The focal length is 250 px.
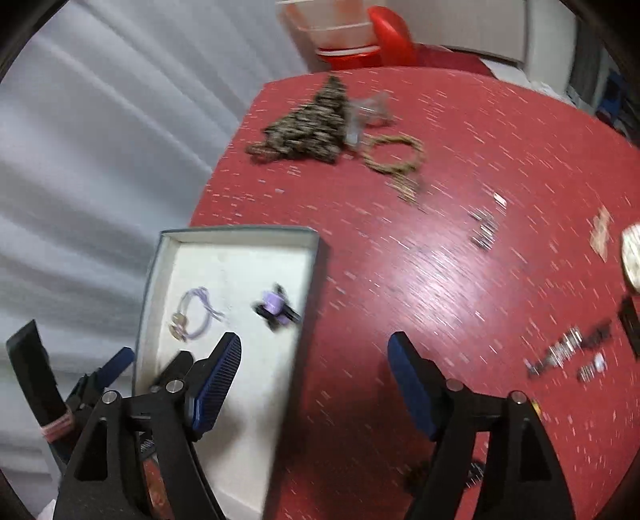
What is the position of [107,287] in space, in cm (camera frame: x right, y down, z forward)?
(-37.2, 2.6, 32.7)

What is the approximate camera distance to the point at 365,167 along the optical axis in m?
0.223

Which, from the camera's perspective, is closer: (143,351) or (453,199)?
(453,199)

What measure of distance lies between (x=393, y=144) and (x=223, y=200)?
214 mm

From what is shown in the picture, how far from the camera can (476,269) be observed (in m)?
0.160

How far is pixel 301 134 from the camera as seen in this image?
0.231m

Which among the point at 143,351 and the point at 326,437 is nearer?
the point at 326,437

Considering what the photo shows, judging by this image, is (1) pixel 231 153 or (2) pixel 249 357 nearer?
(2) pixel 249 357

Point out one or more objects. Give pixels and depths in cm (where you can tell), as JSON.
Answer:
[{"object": "red table", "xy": [439, 260], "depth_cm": 17.4}, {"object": "braided bracelet", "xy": [393, 154]}, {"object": "leopard-print scrunchie", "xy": [312, 124], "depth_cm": 22.8}, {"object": "white open box", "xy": [236, 234], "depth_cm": 23.0}]

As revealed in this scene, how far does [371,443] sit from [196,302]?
22.6cm

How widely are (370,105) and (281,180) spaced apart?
0.133 metres

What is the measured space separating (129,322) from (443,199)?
565mm

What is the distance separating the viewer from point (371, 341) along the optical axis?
179 millimetres

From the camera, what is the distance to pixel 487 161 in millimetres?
175

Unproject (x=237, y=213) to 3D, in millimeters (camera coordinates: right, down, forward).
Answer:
(-89, -69, 272)

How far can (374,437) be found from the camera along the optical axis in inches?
6.09

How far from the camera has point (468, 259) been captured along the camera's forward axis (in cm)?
16.5

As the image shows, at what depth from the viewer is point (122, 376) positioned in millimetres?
393
